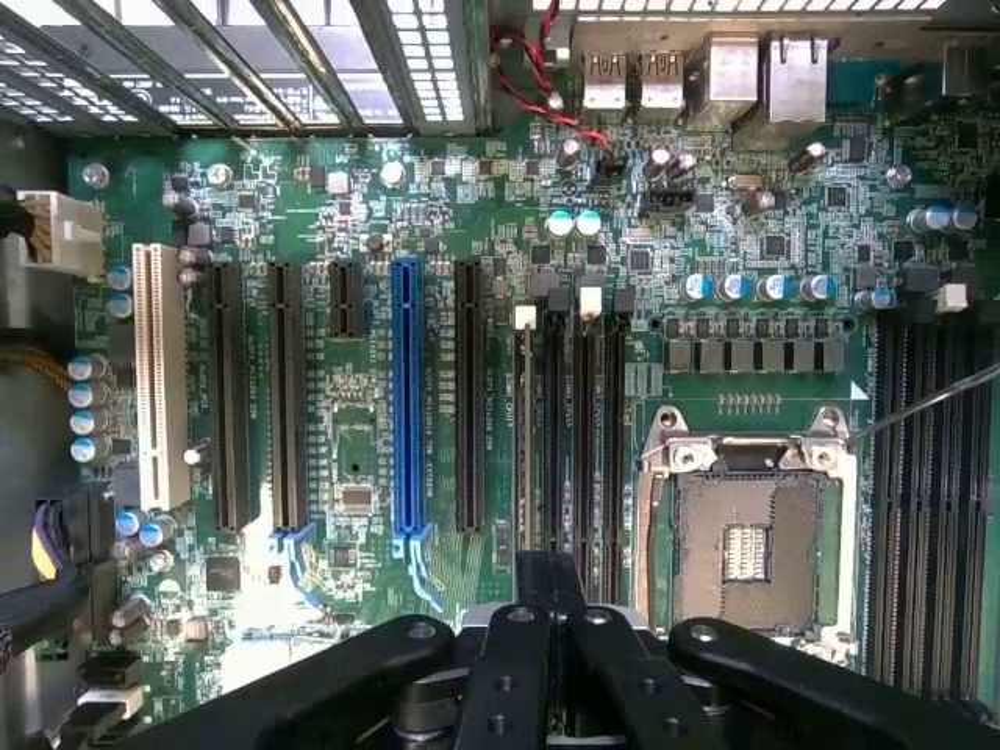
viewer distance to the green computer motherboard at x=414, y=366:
204 millimetres
